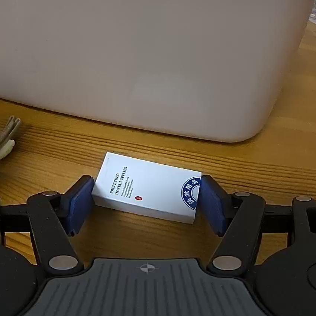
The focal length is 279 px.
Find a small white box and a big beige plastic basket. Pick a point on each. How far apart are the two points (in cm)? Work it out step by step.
Small white box: at (149, 190), depth ~ 14.0 cm
Big beige plastic basket: at (112, 50), depth ~ 14.4 cm
Gap across the image ~ 7.5 cm
Depth gap = 14.4 - 14.0 = 0.4 cm
Straight-line distance = sqrt(gap across the image**2 + depth gap**2) = sqrt(7.5**2 + 0.4**2) = 7.5 cm
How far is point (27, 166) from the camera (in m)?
0.182
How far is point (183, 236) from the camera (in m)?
0.144
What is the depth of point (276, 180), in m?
0.171
